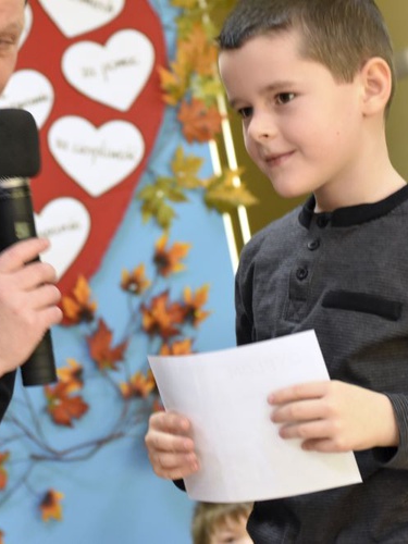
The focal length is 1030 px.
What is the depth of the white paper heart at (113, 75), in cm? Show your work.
Opposite edges: (61, 64), (154, 64)
True size ≈ 30.1 cm
Size in the image = 154 - 61 = 93 px
Distance from the camera = focal length · true size / size in the image = 1030 · 30.1 / 93 = 333.4 cm
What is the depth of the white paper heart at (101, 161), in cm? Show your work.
Opposite edges: (48, 148), (145, 148)
True size ≈ 30.8 cm
Size in the image = 145 - 48 = 97 px
Distance from the camera = focal length · true size / size in the image = 1030 · 30.8 / 97 = 327.1 cm
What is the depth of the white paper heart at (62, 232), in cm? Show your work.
Opposite edges: (61, 197), (61, 276)
True size ≈ 24.9 cm
Size in the image = 276 - 197 = 79 px
Distance from the camera = focal length · true size / size in the image = 1030 · 24.9 / 79 = 324.6 cm
